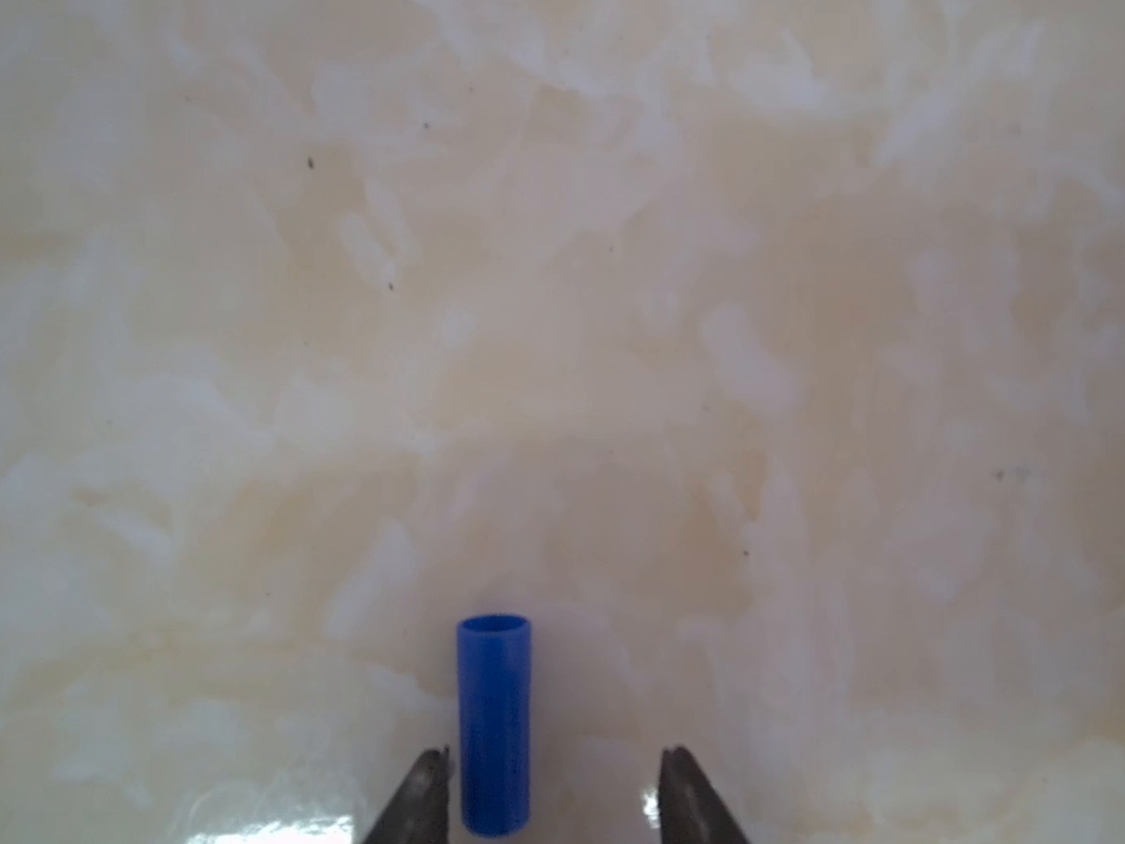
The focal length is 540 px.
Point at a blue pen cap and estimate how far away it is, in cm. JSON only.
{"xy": [490, 636], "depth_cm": 9.8}
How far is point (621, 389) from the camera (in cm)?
11.2
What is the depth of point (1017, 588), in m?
0.120
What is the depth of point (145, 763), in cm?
10.1
